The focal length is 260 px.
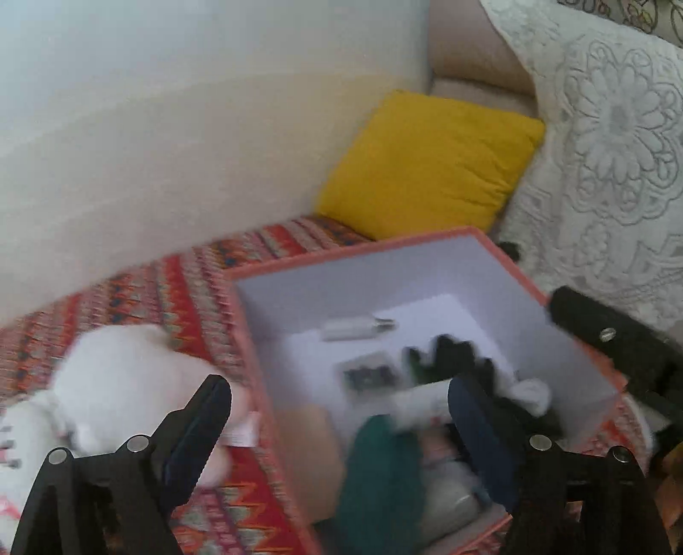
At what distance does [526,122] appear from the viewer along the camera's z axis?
290mm

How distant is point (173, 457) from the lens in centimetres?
5.4

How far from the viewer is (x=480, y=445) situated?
0.065 meters

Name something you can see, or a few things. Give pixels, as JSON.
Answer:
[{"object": "black glove", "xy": [453, 354]}, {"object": "white plush toy", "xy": [124, 384]}, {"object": "patterned red blanket", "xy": [184, 290]}]
